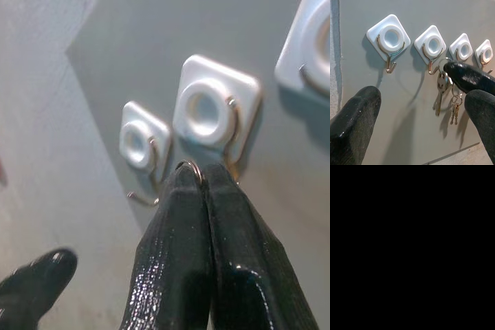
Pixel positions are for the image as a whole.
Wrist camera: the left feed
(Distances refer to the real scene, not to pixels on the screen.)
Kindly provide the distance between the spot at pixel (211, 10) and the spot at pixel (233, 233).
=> 10.0 cm.
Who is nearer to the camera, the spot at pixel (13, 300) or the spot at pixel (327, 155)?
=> The spot at pixel (327, 155).
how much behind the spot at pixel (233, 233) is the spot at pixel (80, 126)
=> 20.2 cm.
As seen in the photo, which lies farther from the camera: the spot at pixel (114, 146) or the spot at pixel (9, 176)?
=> The spot at pixel (9, 176).
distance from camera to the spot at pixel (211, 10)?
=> 11.9 cm.
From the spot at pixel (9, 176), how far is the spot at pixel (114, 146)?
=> 43.6 cm.
